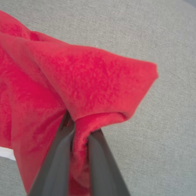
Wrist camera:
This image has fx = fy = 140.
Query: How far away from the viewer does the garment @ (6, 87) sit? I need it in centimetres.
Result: around 15.1 centimetres
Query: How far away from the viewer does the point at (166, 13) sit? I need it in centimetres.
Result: around 28.3 centimetres
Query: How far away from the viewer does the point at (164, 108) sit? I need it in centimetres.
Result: around 25.6 centimetres
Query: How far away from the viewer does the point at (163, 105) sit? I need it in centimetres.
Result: around 25.5 centimetres
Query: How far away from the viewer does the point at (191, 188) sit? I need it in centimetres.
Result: around 26.9 centimetres
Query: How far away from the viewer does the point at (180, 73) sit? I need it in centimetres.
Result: around 27.2 centimetres
